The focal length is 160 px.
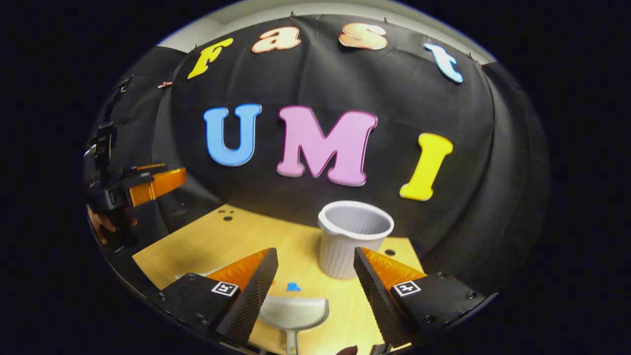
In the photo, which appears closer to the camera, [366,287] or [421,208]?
[366,287]

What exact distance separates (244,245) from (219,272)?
1.859 ft

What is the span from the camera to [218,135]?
589mm

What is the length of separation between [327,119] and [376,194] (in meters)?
0.37

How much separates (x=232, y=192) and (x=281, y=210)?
28.6 cm

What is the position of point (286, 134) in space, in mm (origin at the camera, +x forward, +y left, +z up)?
(560, 114, 199)

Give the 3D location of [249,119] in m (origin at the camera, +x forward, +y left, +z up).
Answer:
(0.549, 0.272, 0.286)

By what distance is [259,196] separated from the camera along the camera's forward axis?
0.73 meters

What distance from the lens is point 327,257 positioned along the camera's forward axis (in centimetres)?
42.7

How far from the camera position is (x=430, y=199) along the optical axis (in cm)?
54.5

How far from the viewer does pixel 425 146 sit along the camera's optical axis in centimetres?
46.7

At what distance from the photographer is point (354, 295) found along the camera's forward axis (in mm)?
362

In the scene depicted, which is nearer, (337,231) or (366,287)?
(366,287)

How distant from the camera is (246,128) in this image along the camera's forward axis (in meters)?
0.57

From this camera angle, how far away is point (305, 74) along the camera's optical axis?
1.475 ft

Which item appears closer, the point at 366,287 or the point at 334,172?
the point at 366,287

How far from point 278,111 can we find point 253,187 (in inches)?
16.13
